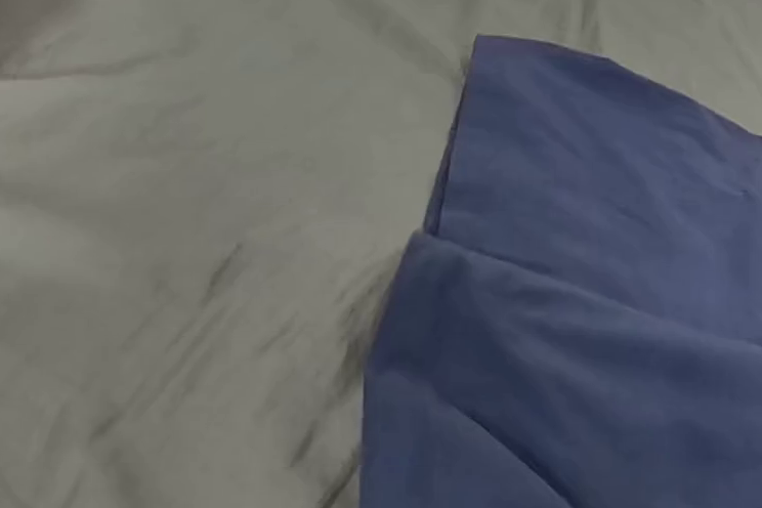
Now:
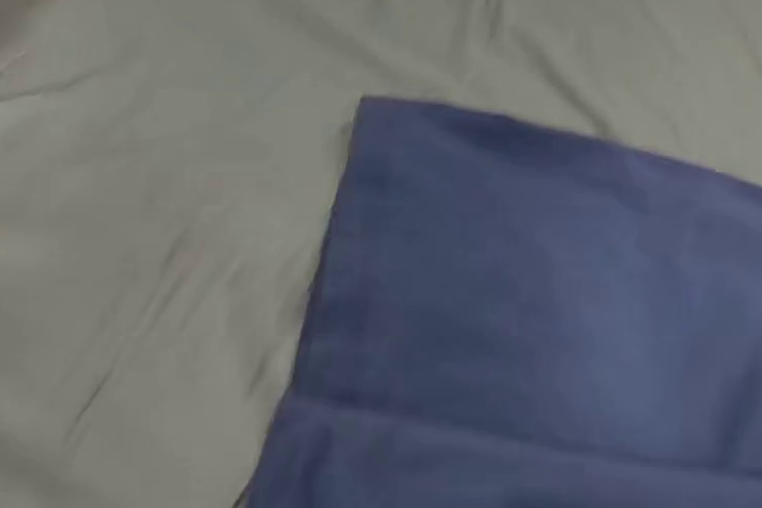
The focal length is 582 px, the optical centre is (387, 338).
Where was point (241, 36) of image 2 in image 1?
[317, 33]
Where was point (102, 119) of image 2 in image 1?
[156, 107]
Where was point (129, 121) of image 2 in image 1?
[186, 112]
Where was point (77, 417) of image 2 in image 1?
[91, 457]
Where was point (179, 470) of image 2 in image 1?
out of view
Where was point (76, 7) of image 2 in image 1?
out of view
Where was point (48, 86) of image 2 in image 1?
[99, 65]
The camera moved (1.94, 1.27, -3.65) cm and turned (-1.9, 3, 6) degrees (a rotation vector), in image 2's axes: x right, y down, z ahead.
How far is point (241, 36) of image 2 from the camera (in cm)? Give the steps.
Match in image 1: (317, 33)
Lens distortion: too large to triangulate
Depth ≈ 35.2 cm
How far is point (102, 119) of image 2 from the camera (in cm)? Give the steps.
Match in image 1: (156, 107)
Lens distortion: too large to triangulate
Depth ≈ 29.4 cm
